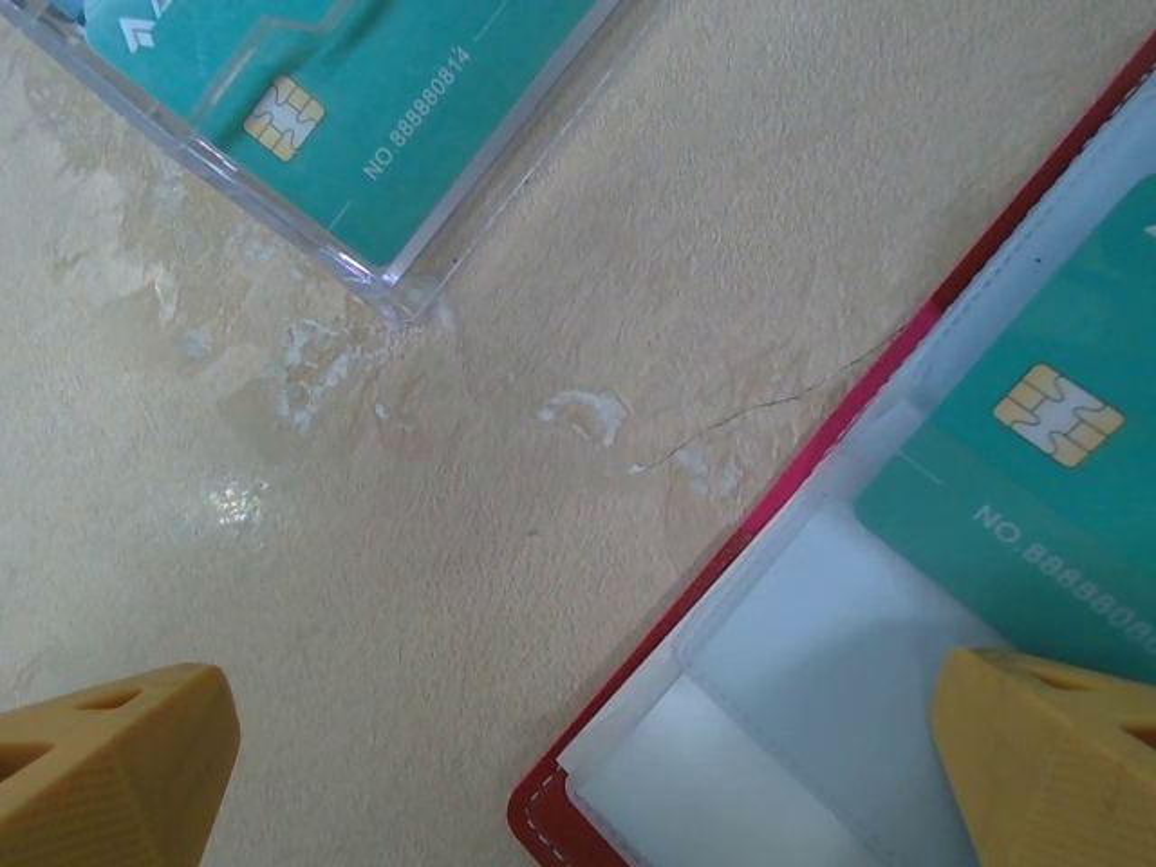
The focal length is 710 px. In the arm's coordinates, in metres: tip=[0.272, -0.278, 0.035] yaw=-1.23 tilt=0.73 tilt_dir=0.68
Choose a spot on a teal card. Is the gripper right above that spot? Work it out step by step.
Teal card: pixel (1017, 497)
Spot straight below the gripper: (611, 670)
Gap right in the image ≈ 0.056 m
Gap up in the image ≈ 0.025 m
Image right, in the arm's axes = (cos(yaw), sin(yaw)) = (cos(-1.23), sin(-1.23)) = (0.334, -0.942)
Image up, in the arm's axes = (-sin(yaw), cos(yaw)) = (0.942, 0.334)
Move = gap right * image right + gap up * image up = 0.056 * (0.334, -0.942) + 0.025 * (0.942, 0.334) = (0.042, -0.044) m
New position = tip + move = (0.272, -0.278) + (0.042, -0.044) = (0.314, -0.322) m
Length of the move = sqrt(0.042^2 + (-0.044)^2) = 0.061 m
Lined up (within 0.02 m)? 0.061 >= 0.02, so no
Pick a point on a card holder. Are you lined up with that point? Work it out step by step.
Card holder: pixel (768, 739)
Spot straight below the gripper: (611, 670)
Gap right in the image ≈ 0.025 m
Gap up in the image ≈ -0.008 m
Image right, in the arm's axes = (cos(yaw), sin(yaw)) = (cos(-1.23), sin(-1.23)) = (0.334, -0.942)
Image up, in the arm's axes = (-sin(yaw), cos(yaw)) = (0.942, 0.334)
Move = gap right * image right + gap up * image up = 0.025 * (0.334, -0.942) + (-0.008) * (0.942, 0.334) = (0.001, -0.026) m
New position = tip + move = (0.272, -0.278) + (0.001, -0.026) = (0.273, -0.304) m
Length of the move = sqrt(0.001^2 + (-0.026)^2) = 0.026 m
Lined up (within 0.02 m)? 0.026 >= 0.02, so no
